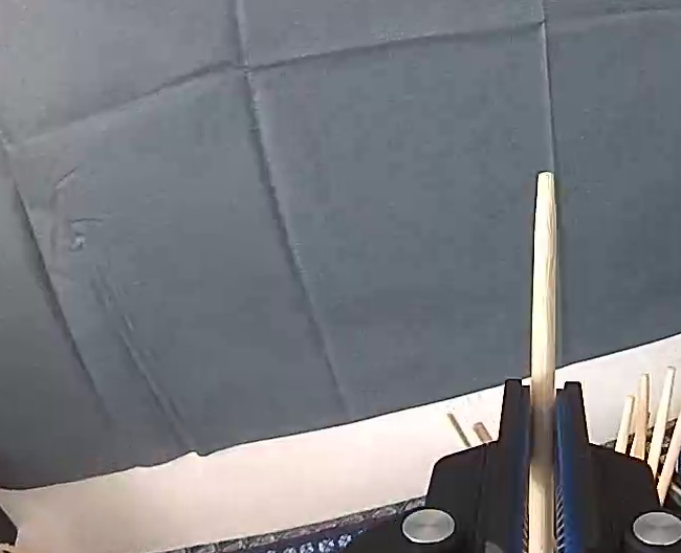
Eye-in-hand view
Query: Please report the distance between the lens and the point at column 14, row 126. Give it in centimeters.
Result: About 42.4 centimeters.
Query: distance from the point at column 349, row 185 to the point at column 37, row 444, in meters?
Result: About 0.389 meters.
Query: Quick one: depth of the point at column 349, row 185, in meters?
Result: About 0.460 meters.
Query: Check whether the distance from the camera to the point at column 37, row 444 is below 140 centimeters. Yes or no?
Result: Yes.
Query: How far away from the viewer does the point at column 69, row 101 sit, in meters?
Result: About 0.419 meters.
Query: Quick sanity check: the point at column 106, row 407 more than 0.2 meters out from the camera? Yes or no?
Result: Yes.
